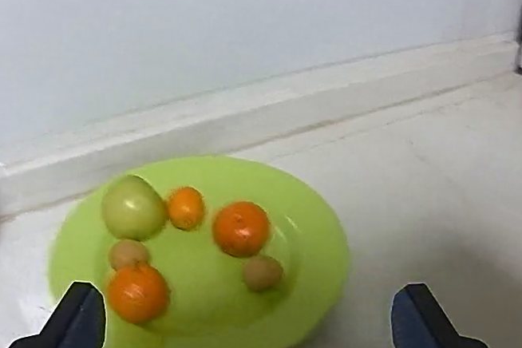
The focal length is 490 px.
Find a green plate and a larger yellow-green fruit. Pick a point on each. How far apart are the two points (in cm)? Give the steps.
Green plate: pixel (215, 328), depth ≈ 31.1 cm
Larger yellow-green fruit: pixel (132, 210), depth ≈ 35.7 cm
Offset across the image ≈ 9.9 cm
Depth offset = 35.7 − 31.1 = 4.6 cm
Straight-line distance = √(offset across the image² + depth offset²) = √(9.9² + 4.6²) = 10.9 cm
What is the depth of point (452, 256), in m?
0.366
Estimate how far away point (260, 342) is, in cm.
29.1
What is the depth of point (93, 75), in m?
0.398
